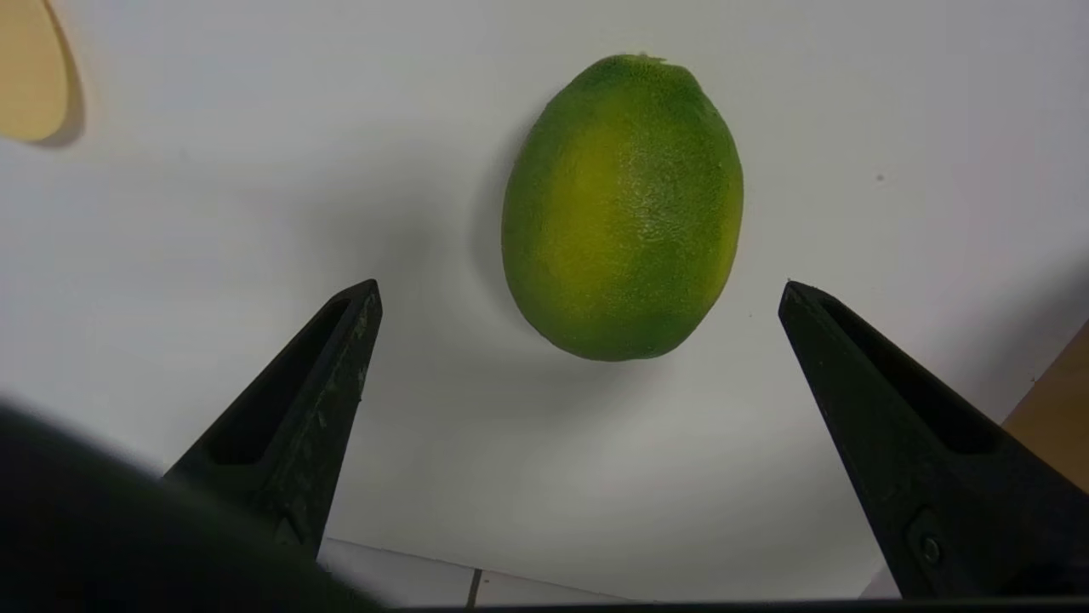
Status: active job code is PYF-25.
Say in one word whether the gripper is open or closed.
Open
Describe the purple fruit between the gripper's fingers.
The fruit there isn't purple; it is green with a yellowish patch.
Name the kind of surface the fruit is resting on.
A plain white surface
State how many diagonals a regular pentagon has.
A regular pentagon has five diagonals.
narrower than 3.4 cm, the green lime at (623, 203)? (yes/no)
No
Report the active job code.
The active job code is PYF-25.
